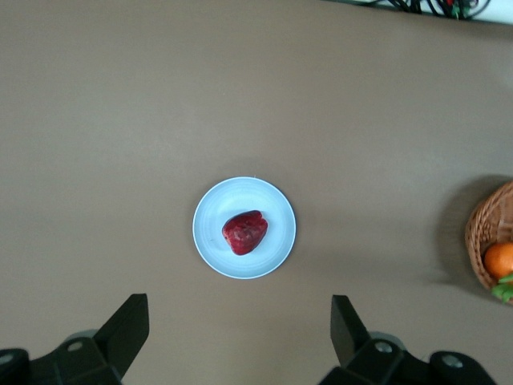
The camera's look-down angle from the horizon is 87°.
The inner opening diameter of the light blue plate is 18.5 centimeters.
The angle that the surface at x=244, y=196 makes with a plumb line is 83°.
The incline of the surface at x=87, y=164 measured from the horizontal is 0°.
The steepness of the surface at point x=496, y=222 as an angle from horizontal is 14°.
